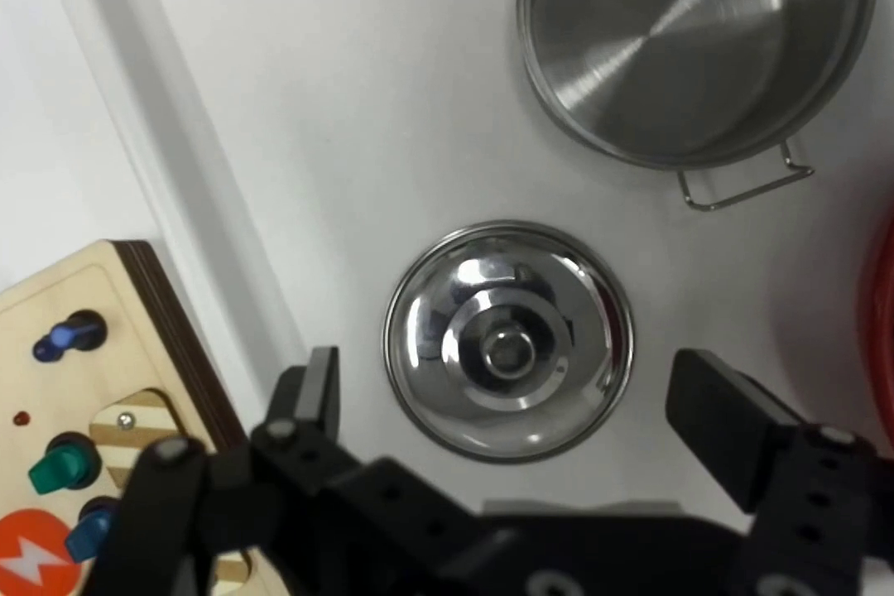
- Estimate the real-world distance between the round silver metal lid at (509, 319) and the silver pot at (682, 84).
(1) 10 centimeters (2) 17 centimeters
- (1) 10 centimeters
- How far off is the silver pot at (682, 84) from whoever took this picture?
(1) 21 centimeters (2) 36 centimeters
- (1) 21 centimeters
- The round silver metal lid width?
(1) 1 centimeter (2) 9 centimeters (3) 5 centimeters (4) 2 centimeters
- (2) 9 centimeters
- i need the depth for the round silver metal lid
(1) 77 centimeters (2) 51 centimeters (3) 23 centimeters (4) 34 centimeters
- (3) 23 centimeters
